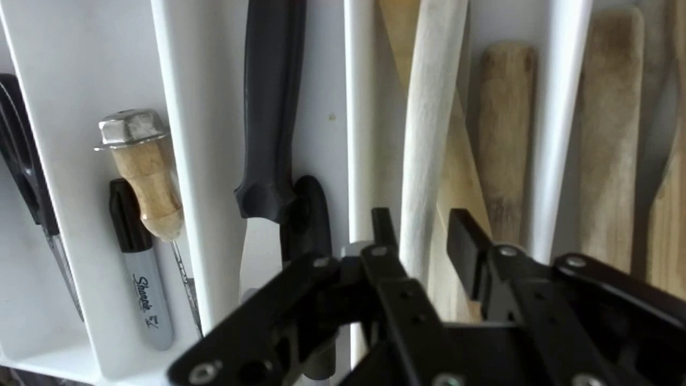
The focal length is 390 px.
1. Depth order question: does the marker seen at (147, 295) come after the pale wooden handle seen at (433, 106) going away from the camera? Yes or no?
yes
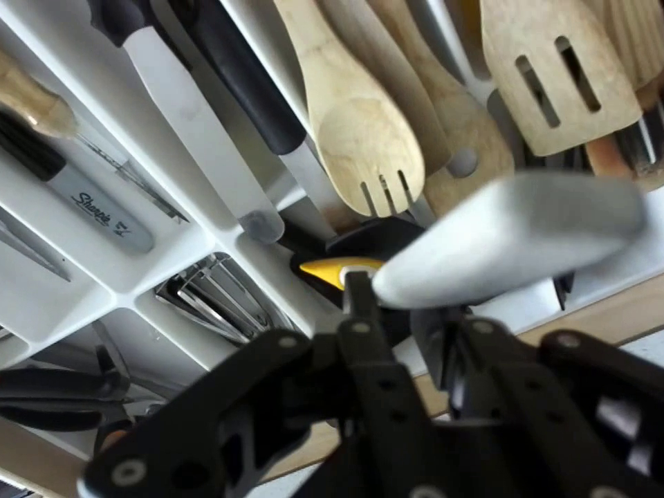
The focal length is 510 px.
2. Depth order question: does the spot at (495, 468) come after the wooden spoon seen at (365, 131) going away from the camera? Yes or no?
no
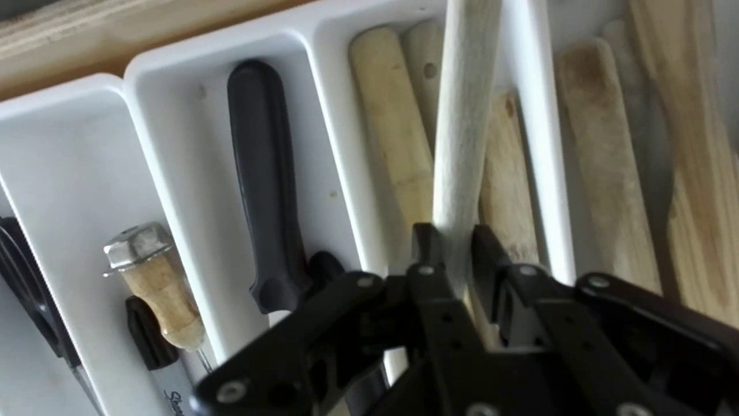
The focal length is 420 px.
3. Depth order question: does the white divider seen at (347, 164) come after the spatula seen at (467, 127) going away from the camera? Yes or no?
yes
